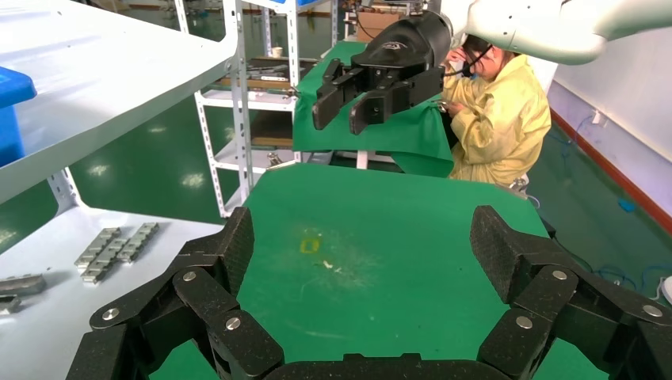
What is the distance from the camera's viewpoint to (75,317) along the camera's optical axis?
0.608m

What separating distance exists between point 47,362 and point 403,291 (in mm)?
571

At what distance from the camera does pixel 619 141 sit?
9.182 ft

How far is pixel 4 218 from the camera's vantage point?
204.8 cm

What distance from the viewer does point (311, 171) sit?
2.691 feet

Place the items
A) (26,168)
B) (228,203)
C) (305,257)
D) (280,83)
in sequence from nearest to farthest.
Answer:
1. (26,168)
2. (305,257)
3. (280,83)
4. (228,203)

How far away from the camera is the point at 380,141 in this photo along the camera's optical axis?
59.05 inches

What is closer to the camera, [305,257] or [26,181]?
[26,181]

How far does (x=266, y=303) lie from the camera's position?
49.9 centimetres

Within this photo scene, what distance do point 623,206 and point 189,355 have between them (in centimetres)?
311.0

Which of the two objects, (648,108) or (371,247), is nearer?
(371,247)

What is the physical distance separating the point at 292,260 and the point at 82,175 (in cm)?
251.1

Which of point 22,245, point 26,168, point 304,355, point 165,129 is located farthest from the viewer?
point 165,129

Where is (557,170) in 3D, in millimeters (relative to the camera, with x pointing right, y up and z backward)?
(1878, 202, -2913)

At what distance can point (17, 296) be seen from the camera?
622mm

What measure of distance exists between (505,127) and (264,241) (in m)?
1.222

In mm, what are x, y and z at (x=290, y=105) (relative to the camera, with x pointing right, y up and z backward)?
(-211, 404, -1572)

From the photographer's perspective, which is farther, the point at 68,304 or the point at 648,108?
the point at 648,108

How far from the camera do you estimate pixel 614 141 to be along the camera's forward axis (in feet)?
9.337

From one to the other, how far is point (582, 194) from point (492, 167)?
1625mm

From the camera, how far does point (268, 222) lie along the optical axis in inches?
25.86

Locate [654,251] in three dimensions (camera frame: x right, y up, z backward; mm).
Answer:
(1993, -358, -2141)

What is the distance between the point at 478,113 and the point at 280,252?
4.190 ft
